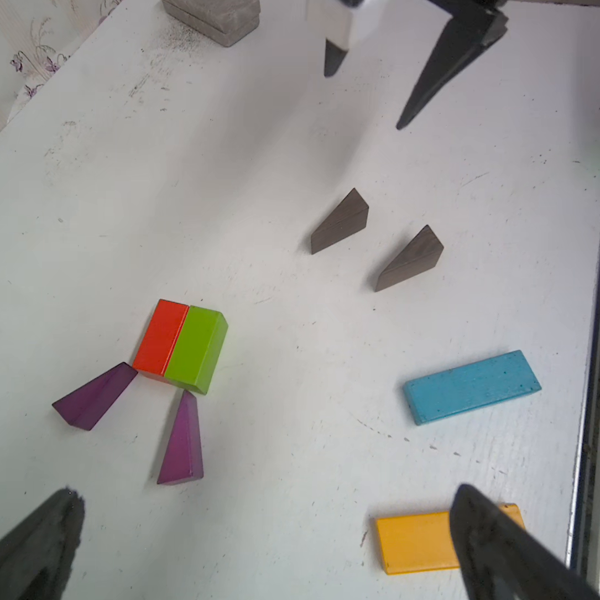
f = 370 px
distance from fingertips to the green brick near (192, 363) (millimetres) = 207
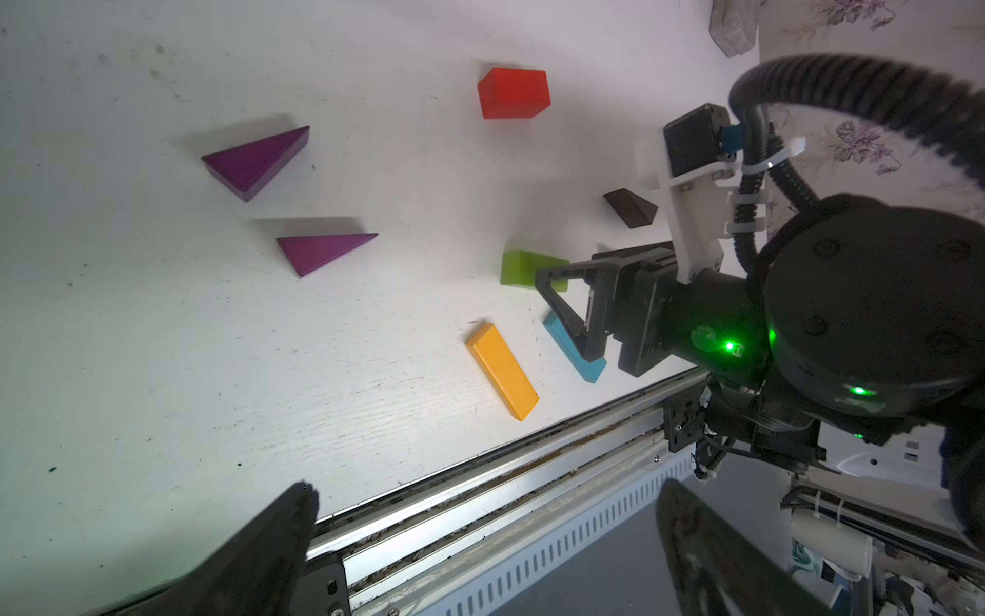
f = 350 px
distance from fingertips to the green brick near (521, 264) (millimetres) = 241
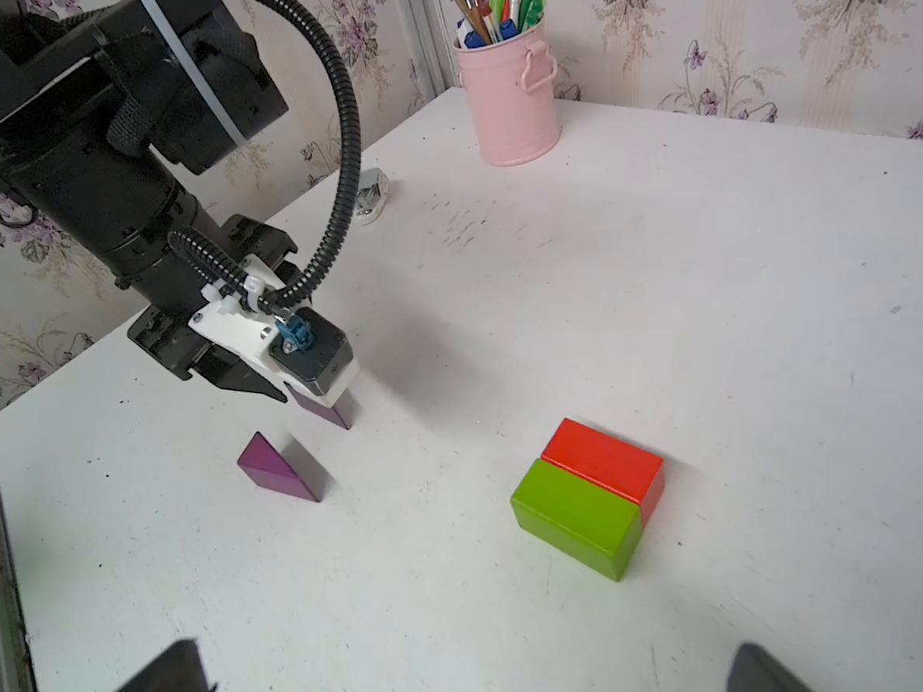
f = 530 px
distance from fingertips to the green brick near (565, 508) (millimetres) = 186
